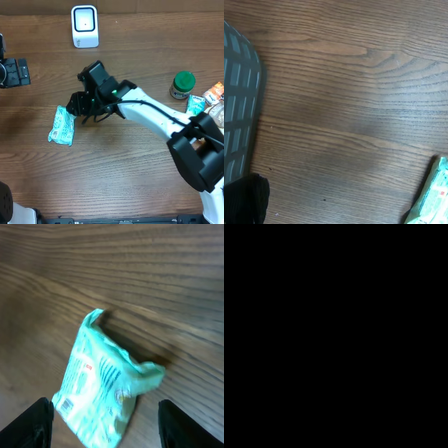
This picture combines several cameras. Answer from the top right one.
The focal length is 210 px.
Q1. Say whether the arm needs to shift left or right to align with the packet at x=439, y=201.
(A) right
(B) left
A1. (A)

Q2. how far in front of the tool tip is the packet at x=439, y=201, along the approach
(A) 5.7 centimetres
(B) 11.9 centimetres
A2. (B)

